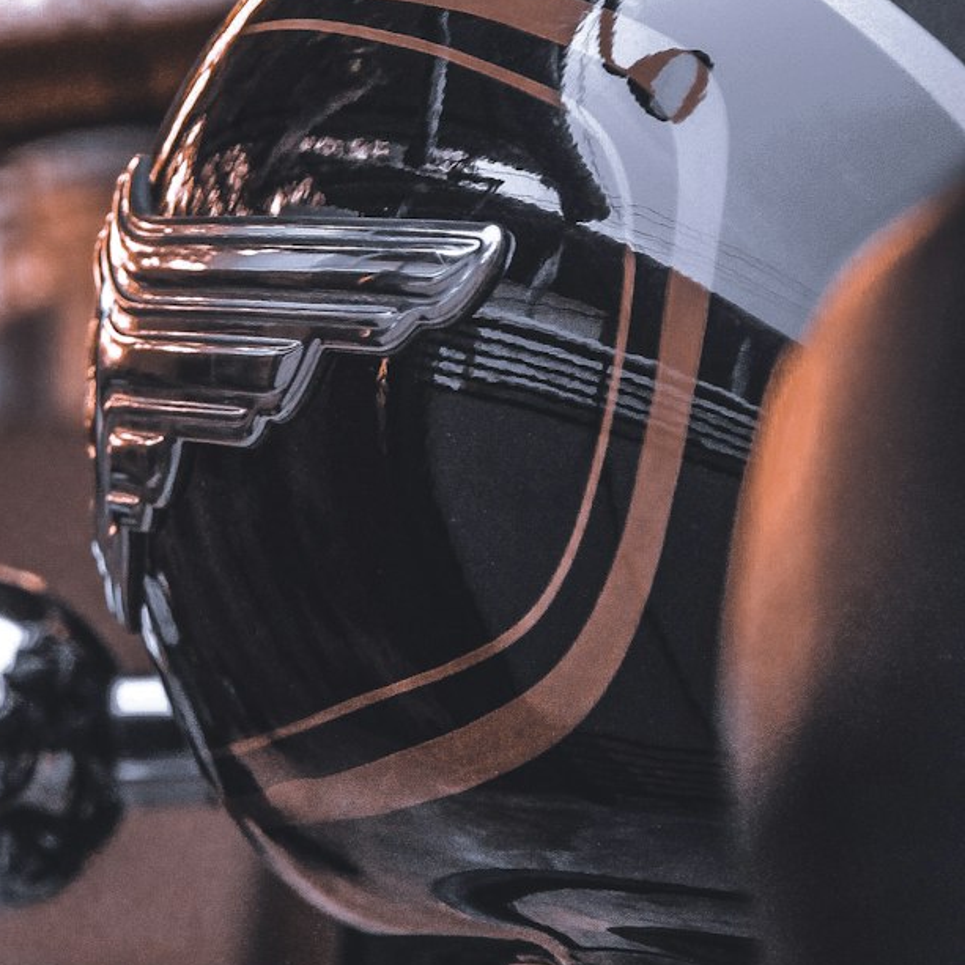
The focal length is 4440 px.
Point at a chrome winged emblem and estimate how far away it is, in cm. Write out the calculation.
Pixel: (243, 337)
Edge pixels: (98, 433), (495, 225)
Size in the image = √((495 - 98)² + (433 - 225)²) = 448 px
Physical size ≈ 10.1 cm
Depth = focal length · physical size / size in the image = 4440 · 10.1 / 448 = 100.1 cm
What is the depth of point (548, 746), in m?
0.947
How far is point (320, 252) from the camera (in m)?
0.976
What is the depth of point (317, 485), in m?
0.975
